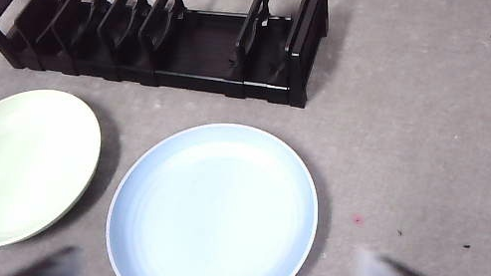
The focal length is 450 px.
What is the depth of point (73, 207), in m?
0.481
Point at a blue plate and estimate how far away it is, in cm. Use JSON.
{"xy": [212, 220], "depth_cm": 44.2}
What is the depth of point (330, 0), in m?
0.563
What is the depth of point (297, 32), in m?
0.452
